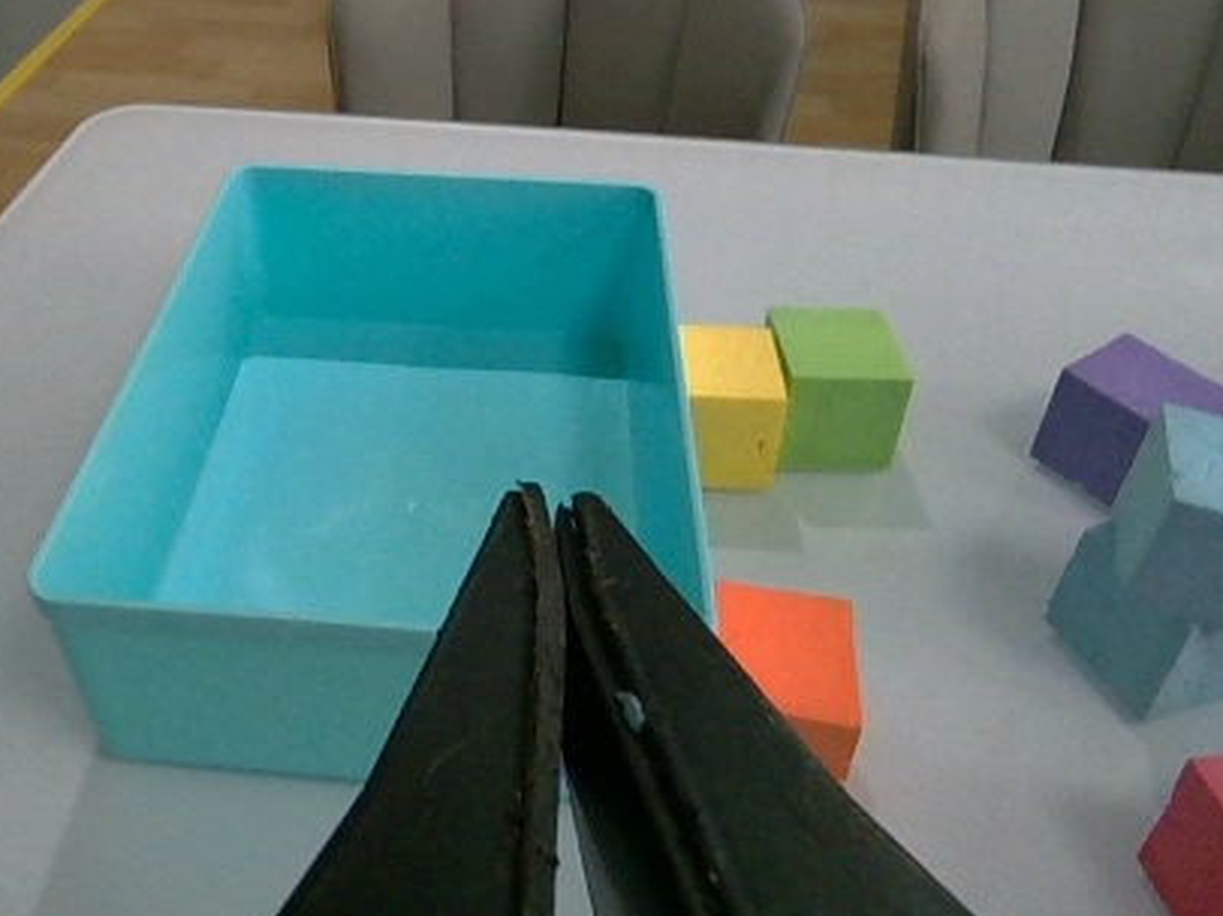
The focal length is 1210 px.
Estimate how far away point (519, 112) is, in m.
1.230
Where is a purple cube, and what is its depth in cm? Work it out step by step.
Location: (1110, 396)
Opposite edges: (1088, 488), (1167, 357)
Apparent span = √((1167 − 1088)² + (488 − 357)²) = 153 px
True span ≈ 7.5 cm
Distance from the camera = focal length × true span / apparent span = 1210 × 7.5 / 153 = 59.3 cm
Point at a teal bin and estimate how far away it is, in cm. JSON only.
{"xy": [381, 351], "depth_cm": 68.5}
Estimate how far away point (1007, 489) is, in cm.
60.1
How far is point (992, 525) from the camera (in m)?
0.578
